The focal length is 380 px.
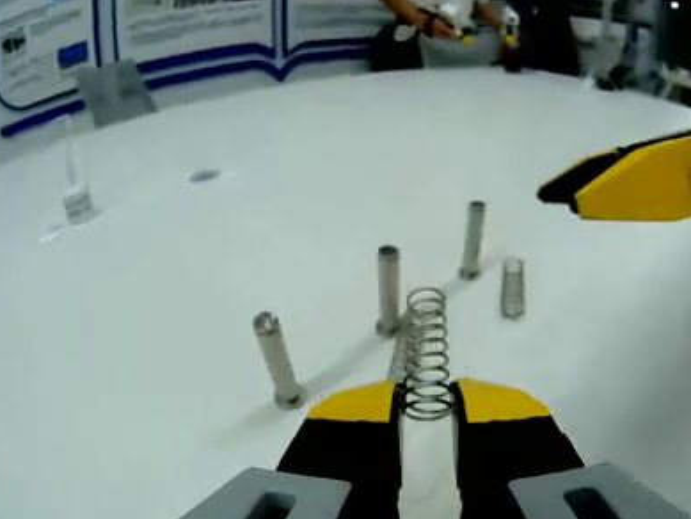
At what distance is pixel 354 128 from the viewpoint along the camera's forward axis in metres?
0.59

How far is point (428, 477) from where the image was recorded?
0.489 ft

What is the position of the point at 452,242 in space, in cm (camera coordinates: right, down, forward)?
(8.8, -1.3, 30.4)

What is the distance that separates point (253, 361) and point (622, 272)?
0.28m

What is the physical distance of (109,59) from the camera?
4.931 ft

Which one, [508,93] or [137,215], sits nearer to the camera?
[137,215]

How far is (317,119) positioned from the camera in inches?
25.88

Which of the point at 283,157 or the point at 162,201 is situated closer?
the point at 162,201

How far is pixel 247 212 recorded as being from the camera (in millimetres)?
370

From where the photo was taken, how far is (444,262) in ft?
0.93

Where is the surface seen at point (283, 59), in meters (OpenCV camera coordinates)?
(-0.431, -1.209, 2.083)

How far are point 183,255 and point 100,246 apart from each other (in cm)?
11.2

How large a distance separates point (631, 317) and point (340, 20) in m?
2.51

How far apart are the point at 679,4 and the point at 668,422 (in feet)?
16.39

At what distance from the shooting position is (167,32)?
1613 millimetres

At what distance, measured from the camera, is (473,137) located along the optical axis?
1.767 feet

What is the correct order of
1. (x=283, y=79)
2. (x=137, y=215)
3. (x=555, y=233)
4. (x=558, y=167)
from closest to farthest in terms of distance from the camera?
(x=555, y=233) < (x=137, y=215) < (x=558, y=167) < (x=283, y=79)
